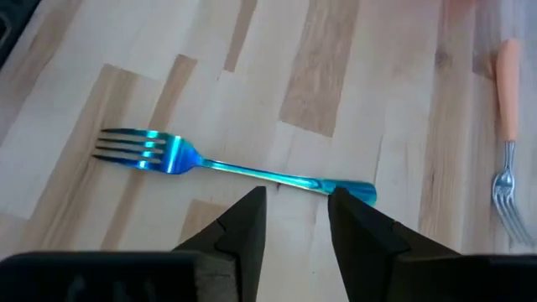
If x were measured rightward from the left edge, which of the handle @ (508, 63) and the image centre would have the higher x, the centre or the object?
The object.
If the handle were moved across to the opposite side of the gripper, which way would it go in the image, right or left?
Left.
